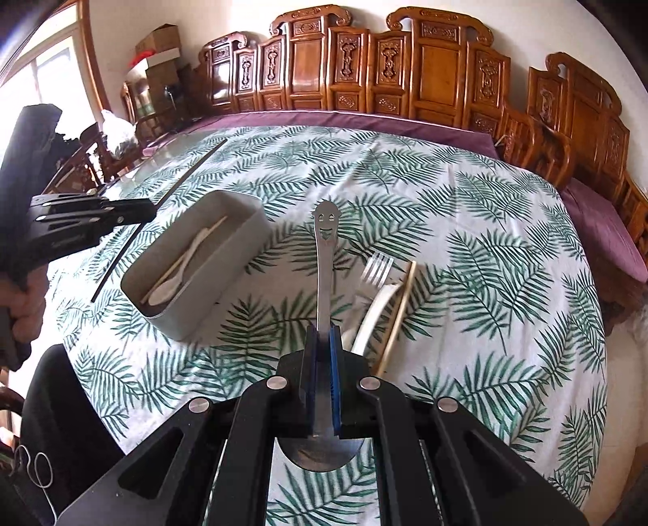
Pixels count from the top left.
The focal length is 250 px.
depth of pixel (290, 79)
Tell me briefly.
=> 43.6 inches.
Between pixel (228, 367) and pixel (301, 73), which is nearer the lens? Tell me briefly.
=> Should be pixel (228, 367).
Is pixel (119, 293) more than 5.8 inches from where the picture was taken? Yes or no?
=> Yes.
